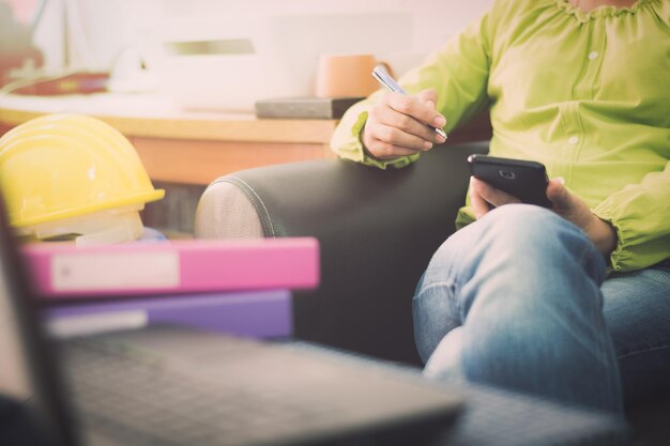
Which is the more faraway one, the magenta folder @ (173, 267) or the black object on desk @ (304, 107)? The black object on desk is further away.
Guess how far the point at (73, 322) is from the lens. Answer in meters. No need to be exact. I'd estimate 1.3 meters.
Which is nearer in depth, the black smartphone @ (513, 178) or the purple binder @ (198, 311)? The purple binder sits closer.
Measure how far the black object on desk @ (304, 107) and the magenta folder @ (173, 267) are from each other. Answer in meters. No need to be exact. They're about 1.1 meters apart.
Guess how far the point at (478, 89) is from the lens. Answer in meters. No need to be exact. Approximately 2.3 meters.
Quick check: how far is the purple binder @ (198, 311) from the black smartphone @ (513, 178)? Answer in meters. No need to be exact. About 0.7 meters, straight-line.
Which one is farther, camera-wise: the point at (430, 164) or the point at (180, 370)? The point at (430, 164) is further.
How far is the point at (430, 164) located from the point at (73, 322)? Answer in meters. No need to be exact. Approximately 1.0 meters.
